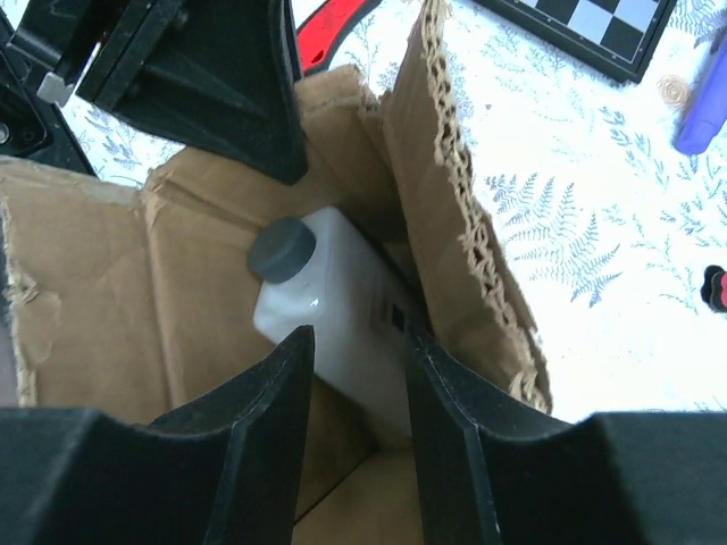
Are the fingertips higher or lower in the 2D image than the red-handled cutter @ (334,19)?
lower
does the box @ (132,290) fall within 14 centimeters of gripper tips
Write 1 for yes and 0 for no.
1
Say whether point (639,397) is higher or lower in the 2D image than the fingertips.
lower
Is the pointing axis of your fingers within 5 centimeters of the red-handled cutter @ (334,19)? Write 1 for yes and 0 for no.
1
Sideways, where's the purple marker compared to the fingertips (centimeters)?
32.1 centimeters right
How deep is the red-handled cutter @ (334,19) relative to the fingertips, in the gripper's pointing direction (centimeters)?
34.8 centimeters
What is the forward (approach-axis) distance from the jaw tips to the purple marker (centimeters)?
29.9 centimeters
